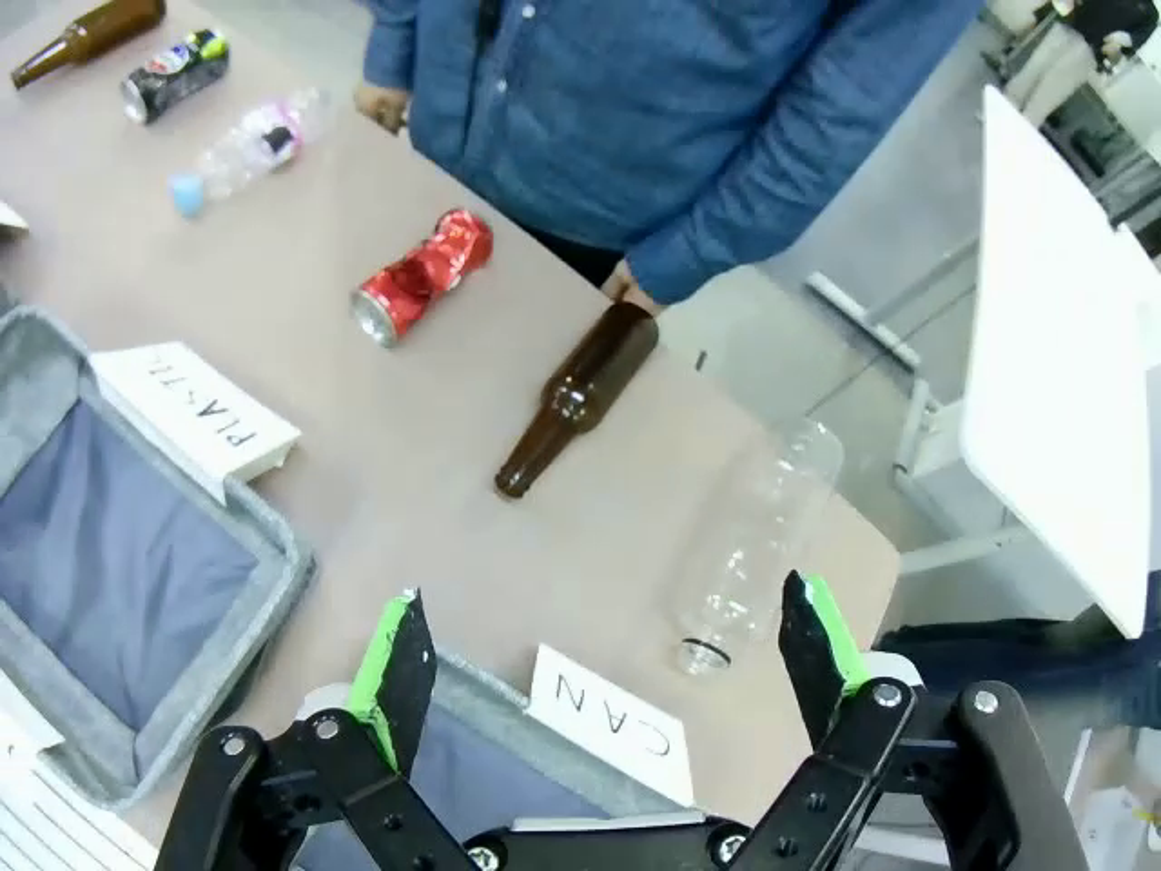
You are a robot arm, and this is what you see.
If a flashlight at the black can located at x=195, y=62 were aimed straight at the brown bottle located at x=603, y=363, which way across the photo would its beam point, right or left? Right.
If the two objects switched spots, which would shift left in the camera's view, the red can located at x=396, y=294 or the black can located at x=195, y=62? The red can.
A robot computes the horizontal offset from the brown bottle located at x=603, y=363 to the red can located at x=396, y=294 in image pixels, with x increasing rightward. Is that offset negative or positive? Negative.
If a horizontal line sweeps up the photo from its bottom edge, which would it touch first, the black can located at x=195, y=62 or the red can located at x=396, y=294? The red can.
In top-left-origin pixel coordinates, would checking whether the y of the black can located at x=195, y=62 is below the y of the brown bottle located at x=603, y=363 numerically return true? Yes.
